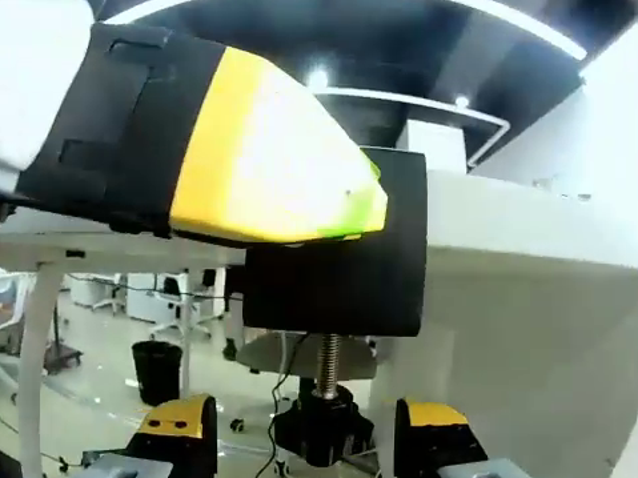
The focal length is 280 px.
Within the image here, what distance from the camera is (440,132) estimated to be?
10.245ft

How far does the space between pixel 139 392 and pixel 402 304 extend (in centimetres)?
163.3

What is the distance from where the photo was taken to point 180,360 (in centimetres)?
117.5

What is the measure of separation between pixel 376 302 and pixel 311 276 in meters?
0.02

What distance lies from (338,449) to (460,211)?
0.09 metres

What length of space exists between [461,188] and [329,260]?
0.04 meters

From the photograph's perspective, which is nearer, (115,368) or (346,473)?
(346,473)

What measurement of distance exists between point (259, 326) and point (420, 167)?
5.9 centimetres

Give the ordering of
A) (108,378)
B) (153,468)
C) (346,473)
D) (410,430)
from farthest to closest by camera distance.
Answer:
(108,378) → (346,473) → (410,430) → (153,468)

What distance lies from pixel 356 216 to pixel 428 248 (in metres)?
0.03

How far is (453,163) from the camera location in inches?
121.29

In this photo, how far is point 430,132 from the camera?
312.1 centimetres

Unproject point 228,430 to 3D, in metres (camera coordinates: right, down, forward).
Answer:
(-0.381, 0.804, 0.939)

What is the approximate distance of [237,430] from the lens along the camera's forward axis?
0.95 m

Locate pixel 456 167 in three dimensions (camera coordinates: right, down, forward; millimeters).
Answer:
(1670, -906, 3076)

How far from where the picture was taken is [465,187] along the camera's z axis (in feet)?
0.24

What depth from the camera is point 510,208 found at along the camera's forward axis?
72mm

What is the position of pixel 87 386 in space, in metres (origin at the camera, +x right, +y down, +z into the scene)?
(-1.240, 0.757, 0.955)

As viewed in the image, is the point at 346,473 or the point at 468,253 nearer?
the point at 468,253

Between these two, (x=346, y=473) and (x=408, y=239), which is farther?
(x=346, y=473)

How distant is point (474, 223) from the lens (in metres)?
0.07

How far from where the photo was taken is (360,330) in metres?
0.07

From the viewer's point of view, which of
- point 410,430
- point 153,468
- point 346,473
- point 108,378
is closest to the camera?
point 153,468
